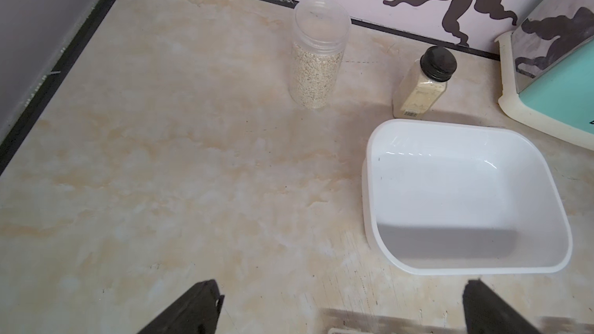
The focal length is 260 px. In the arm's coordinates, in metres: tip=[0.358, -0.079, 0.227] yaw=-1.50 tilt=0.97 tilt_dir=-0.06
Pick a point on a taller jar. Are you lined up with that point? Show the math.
Taller jar: pixel (318, 57)
Spot straight below the gripper: (296, 298)
Offset right in the picture ≈ 0.003 m
Offset up in the picture ≈ 0.219 m
Picture right, in the arm's axes = (cos(yaw), sin(yaw)) = (cos(-1.50), sin(-1.50)) = (0.071, -0.997)
Picture up, in the arm's axes = (-sin(yaw), cos(yaw)) = (0.997, 0.071)
Move = offset right × picture right + offset up × picture up = 0.003 × (0.071, -0.997) + 0.219 × (0.997, 0.071) = (0.219, 0.013) m
Goal = tip + move = (0.358, -0.079) + (0.219, 0.013) = (0.577, -0.066) m
Distance to move = √(0.219² + 0.013²) = 0.219 m
Lined up (within 0.02 m)? 0.219 ≥ 0.02, so no
